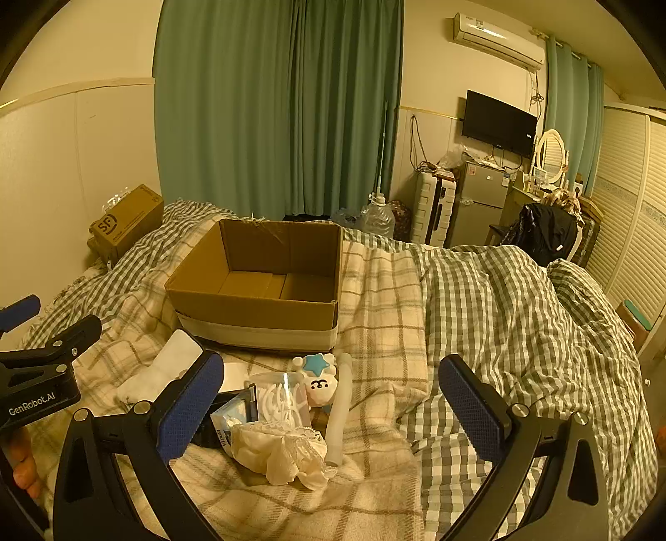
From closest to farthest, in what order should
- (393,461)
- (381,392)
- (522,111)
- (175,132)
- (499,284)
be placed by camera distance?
(393,461) < (381,392) < (499,284) < (175,132) < (522,111)

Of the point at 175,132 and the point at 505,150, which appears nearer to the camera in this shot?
the point at 175,132

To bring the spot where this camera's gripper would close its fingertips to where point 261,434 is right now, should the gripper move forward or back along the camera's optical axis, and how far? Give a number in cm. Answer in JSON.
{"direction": "forward", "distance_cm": 4.6}

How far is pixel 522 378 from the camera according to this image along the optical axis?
0.27m

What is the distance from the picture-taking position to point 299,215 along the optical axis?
2.41 meters

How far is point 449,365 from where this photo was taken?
0.308 ft

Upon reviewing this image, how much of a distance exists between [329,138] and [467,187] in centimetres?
125.0

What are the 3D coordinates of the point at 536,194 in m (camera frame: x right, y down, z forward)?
(1.759, -0.732, 1.607)

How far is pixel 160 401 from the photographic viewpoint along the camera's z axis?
0.207 ft

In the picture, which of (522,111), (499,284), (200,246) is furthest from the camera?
(522,111)

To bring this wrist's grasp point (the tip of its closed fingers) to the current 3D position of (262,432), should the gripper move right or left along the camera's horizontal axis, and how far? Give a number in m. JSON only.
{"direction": "left", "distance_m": 0.058}

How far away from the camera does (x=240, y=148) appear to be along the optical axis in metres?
1.32

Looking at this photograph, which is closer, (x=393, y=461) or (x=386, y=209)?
(x=393, y=461)

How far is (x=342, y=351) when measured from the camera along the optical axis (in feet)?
1.14

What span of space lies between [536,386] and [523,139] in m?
2.36

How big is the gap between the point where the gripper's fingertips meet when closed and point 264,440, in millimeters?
117

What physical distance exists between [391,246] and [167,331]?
1.618 feet

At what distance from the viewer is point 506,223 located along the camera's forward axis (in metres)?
1.79

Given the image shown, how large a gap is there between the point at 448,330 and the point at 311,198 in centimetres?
223.0

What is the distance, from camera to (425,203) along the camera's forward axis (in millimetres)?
1760

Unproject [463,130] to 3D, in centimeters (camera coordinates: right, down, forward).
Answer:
(109.9, -125.0, 168.7)

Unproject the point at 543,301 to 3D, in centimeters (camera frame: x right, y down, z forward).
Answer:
(36.2, 3.8, 33.1)

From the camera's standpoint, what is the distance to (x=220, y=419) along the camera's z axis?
196 millimetres

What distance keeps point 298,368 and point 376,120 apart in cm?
222.4

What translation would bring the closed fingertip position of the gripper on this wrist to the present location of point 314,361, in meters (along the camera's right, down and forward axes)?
(-0.022, 0.056, 0.153)

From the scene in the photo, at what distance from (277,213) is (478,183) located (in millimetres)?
1657

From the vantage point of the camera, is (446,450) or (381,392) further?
(381,392)
